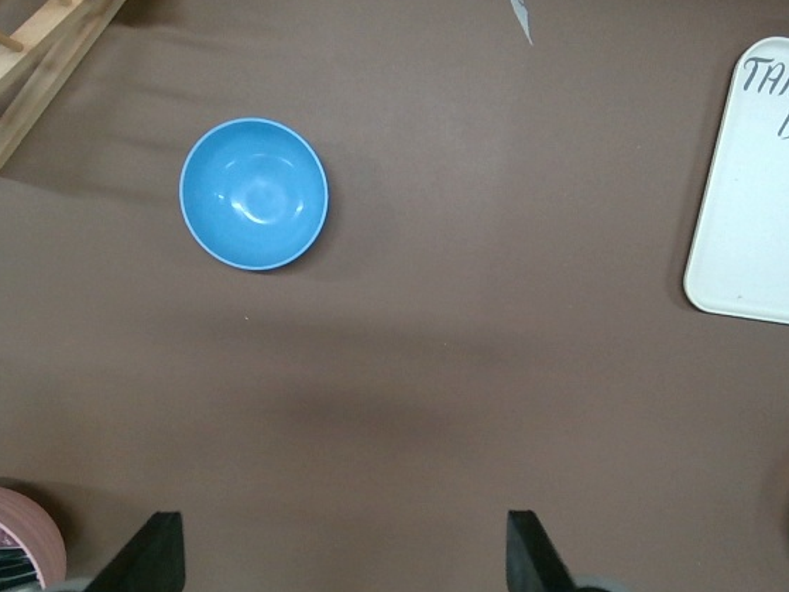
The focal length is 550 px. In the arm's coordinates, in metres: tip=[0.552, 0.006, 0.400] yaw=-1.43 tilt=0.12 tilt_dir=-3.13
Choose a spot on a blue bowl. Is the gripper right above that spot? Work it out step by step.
Blue bowl: at (253, 182)
Spot straight below the gripper: (377, 294)
Error right in the picture ≈ -0.117 m
Error up in the picture ≈ 0.114 m
Picture right, in the arm's axes = (cos(yaw), sin(yaw)) = (cos(-1.43), sin(-1.43)) = (0.140, -0.990)
Picture up, in the arm's axes = (-sin(yaw), cos(yaw)) = (0.990, 0.140)
Move = error right · picture right + error up · picture up = -0.117 · (0.140, -0.990) + 0.114 · (0.990, 0.140) = (0.096, 0.132) m
New position = tip + move = (0.552, 0.006) + (0.096, 0.132) = (0.648, 0.138) m
Length of the move = √(0.096² + 0.132²) = 0.163 m
Lined up (within 0.02 m)? 0.163 ≥ 0.02, so no
